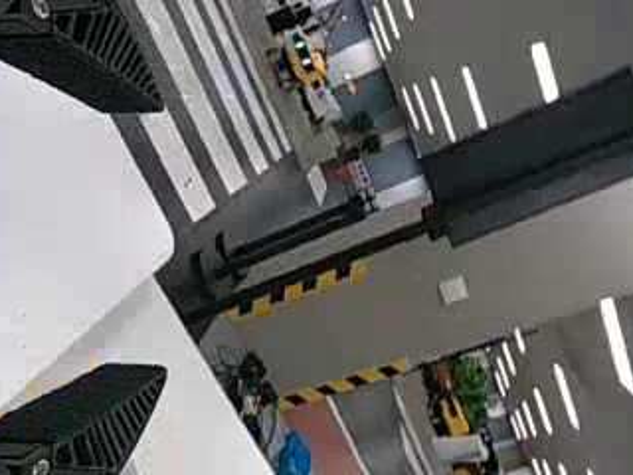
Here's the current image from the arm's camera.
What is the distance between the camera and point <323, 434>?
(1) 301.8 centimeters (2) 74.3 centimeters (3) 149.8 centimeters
(1) 301.8 centimeters
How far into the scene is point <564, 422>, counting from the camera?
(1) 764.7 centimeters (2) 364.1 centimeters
(1) 764.7 centimeters
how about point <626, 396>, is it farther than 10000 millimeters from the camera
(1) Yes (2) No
(2) No
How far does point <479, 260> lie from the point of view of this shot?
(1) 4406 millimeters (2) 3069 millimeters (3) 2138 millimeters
(3) 2138 millimeters
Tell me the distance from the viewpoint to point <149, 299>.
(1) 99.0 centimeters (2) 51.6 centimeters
(2) 51.6 centimeters
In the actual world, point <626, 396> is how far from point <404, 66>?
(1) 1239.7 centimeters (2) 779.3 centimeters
(2) 779.3 centimeters
